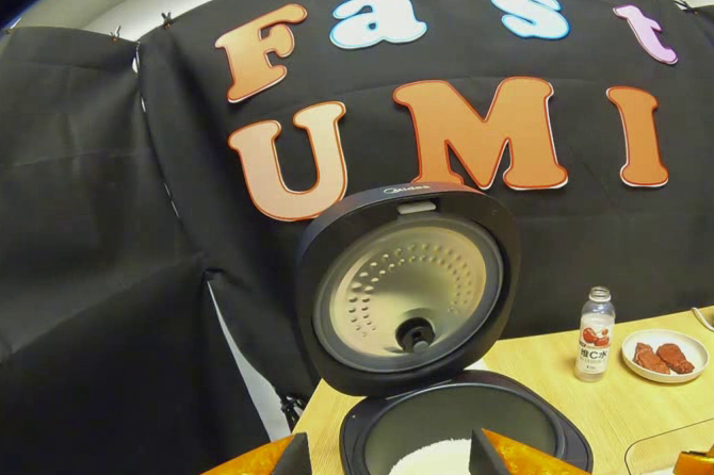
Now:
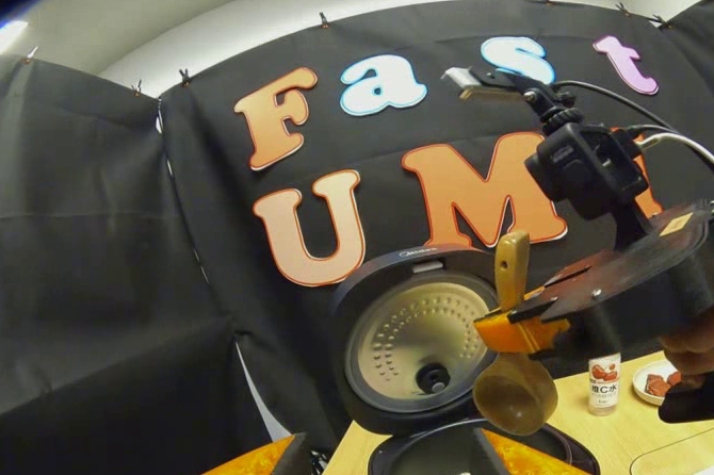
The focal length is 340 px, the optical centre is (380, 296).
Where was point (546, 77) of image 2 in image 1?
[559, 28]
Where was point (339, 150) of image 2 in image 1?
[325, 82]
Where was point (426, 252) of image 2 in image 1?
[415, 191]
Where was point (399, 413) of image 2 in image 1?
[374, 373]
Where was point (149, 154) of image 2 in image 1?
[122, 95]
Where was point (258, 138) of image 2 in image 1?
[238, 71]
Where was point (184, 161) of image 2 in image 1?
[159, 97]
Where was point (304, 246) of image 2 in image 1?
[281, 179]
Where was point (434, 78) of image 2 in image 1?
[436, 17]
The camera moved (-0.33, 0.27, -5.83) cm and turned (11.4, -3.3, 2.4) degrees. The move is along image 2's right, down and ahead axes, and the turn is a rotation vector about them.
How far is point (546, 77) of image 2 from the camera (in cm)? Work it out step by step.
Same point in image 1: (559, 28)
Lens distortion: too large to triangulate
Estimated depth ≈ 62.4 cm
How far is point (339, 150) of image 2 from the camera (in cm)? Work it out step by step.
Same point in image 1: (325, 82)
Lens distortion: too large to triangulate
Estimated depth ≈ 80.4 cm
